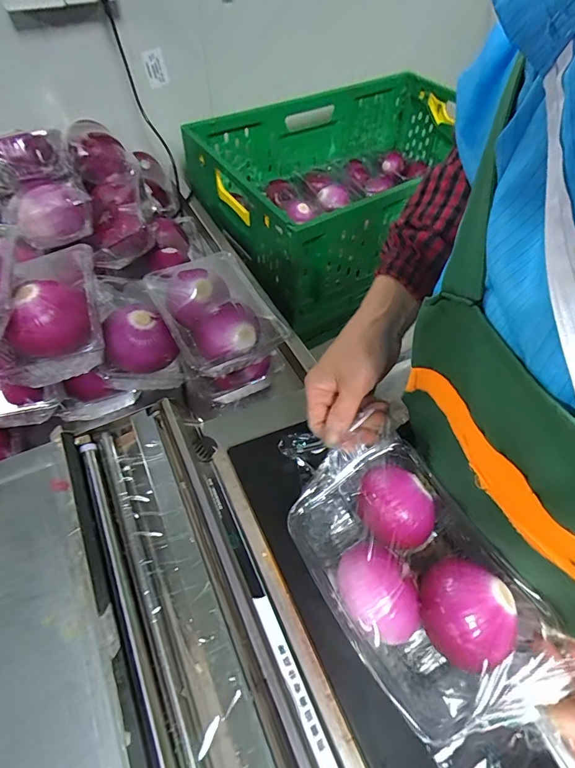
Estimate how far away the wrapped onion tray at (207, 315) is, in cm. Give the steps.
Endpoints: (190, 261), (246, 365)
Actual size ≈ 15.2 cm
Size in pixels = √((246 - 190)² + (365 - 261)²) = 118 px
Focal length ≈ 420 px
Depth = focal length × actual size / size in pixels = 420 × 15.2 / 118 = 54.1 cm
